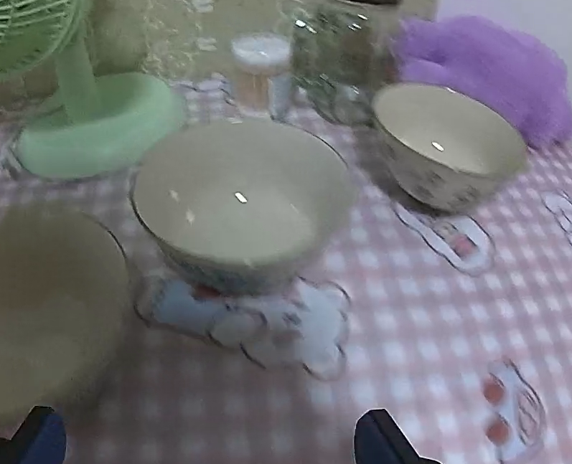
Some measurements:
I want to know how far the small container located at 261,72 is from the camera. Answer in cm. About 37.8 centimeters
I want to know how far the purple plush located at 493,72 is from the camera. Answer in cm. About 39.7 centimeters
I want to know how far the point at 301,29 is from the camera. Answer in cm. About 36.5 centimeters
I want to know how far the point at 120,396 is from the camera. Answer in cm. About 22.2 centimeters
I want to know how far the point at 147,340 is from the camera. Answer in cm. About 25.0 centimeters
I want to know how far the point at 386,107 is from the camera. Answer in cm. About 33.0 centimeters
